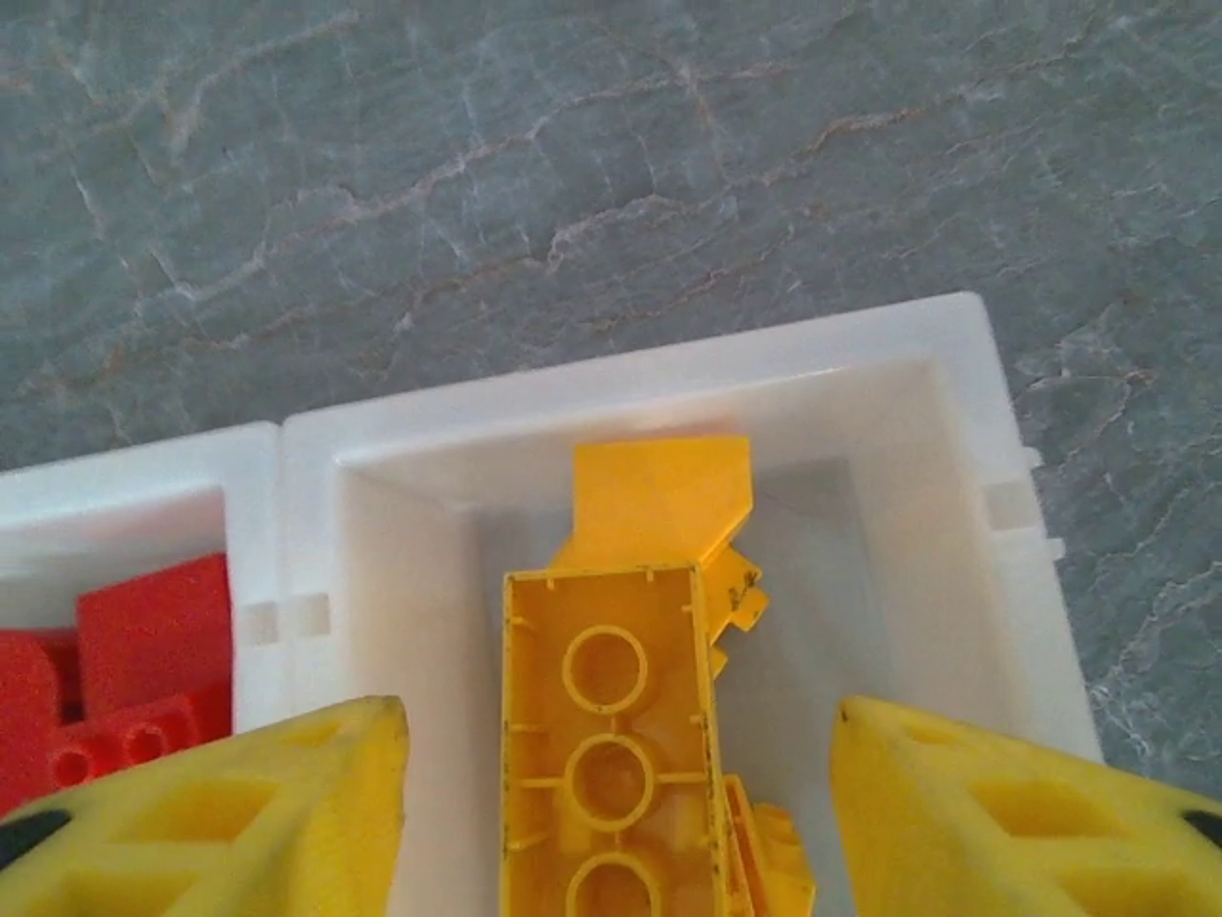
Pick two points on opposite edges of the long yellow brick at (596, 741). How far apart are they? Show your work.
True size ≈ 3.3 cm
Endpoints: (505, 741), (715, 741)
Size in pixels = 715 − 505 = 210 px
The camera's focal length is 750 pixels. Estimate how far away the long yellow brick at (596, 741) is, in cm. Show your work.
Depth = focal length × true size ÷ size in pixels = 750 × 3.3 ÷ 210 = 11.8 cm
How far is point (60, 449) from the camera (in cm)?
22.7
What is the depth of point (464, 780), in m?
0.158
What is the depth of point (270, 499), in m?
0.127
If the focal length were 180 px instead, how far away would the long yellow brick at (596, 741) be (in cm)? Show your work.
Depth = focal length × true size ÷ size in pixels = 180 × 3.3 ÷ 210 = 2.8 cm
